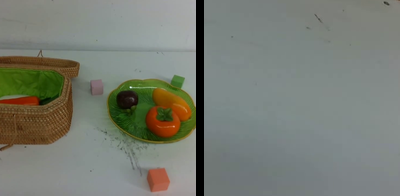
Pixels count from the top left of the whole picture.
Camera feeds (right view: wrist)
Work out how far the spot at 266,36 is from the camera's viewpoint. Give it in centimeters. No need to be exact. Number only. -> 29
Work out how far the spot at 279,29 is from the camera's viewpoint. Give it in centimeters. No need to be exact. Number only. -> 30
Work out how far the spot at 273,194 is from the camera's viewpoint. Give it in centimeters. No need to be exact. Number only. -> 23
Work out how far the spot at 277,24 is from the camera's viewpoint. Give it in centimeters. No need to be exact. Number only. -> 30
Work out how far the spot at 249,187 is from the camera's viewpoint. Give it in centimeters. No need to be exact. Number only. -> 23
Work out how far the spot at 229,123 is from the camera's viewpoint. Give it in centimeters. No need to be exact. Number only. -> 24
